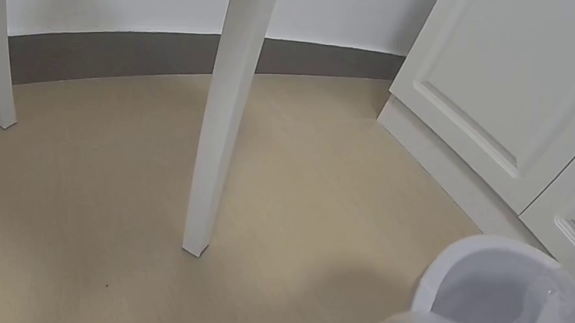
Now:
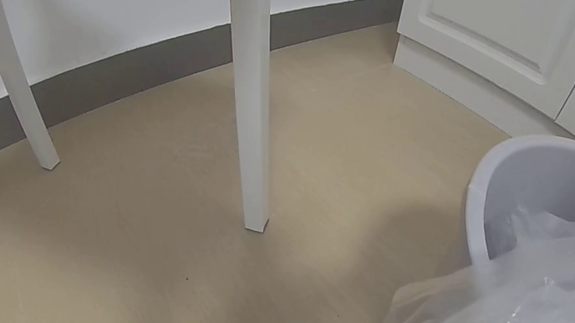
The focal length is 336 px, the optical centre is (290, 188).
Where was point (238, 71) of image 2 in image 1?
[214, 84]
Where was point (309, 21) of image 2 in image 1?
[307, 56]
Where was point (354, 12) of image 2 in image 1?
[353, 59]
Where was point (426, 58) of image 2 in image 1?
[409, 124]
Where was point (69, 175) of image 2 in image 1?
[20, 140]
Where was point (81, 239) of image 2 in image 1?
[10, 211]
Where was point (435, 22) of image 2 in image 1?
[428, 91]
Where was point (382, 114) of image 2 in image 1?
[352, 167]
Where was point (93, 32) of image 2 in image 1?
[91, 2]
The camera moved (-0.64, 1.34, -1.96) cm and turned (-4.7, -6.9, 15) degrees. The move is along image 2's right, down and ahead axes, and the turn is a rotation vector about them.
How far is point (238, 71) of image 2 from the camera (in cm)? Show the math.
In image 1: (214, 84)
Lens distortion: small
Without the rotation = (214, 84) rotated by (4.7, 6.9, -15) degrees = (226, 75)
Shift in x = 226 − 238 = -12 px
Pixels from centre = 226 − 290 = -64 px
Depth = (focal length × move right − pixels from centre × move ahead) ÷ shift = (336 × (-0.64) − (-64) × (-1.96)) ÷ (-12) = (-215.04 − 125.44) ÷ (-12) = -340.48 ÷ (-12) = 28.4 cm
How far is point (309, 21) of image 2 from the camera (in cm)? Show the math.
In image 1: (307, 56)
Lens distortion: too large to triangulate
Depth by eye ≈ 81.2 cm
